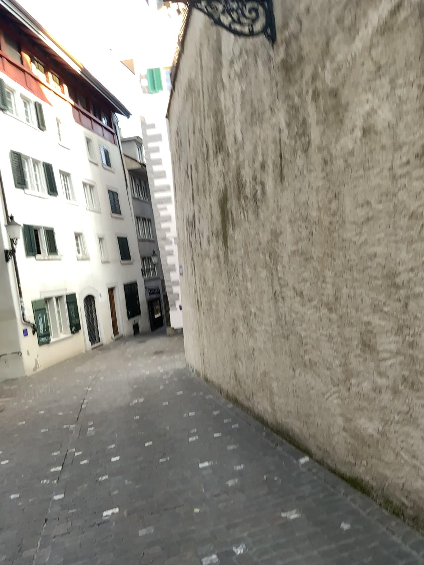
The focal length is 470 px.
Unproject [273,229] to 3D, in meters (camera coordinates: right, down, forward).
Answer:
(0.57, -0.43, 4.26)

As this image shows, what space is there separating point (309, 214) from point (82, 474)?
3.29m

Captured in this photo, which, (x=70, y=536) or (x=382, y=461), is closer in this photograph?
(x=382, y=461)

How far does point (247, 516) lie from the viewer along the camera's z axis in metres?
2.95

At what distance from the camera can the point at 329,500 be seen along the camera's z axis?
2.98m

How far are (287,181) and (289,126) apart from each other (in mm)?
421

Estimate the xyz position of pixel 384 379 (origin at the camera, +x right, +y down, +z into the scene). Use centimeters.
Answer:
(96, 57, 258)

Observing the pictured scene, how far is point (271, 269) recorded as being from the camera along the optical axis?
445 centimetres

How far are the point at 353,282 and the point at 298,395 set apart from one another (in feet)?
5.21

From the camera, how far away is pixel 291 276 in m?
3.89

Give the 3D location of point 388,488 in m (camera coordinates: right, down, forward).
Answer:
(1.00, 1.19, 2.63)

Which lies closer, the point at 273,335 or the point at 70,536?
the point at 70,536

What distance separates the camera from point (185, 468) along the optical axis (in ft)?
13.6

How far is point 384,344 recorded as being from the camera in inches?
100.0

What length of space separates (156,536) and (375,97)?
9.34ft

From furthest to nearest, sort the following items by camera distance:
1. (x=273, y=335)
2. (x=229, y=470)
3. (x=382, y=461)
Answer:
(x=273, y=335) > (x=229, y=470) > (x=382, y=461)

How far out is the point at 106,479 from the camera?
14.0 ft

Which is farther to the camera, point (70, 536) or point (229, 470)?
point (229, 470)

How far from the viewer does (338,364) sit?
125 inches

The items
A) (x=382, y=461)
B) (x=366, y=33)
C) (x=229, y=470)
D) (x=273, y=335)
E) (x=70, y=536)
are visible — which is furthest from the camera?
(x=273, y=335)

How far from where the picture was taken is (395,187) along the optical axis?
2.25 m

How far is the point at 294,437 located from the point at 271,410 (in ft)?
1.94

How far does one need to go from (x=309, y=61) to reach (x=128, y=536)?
334 centimetres
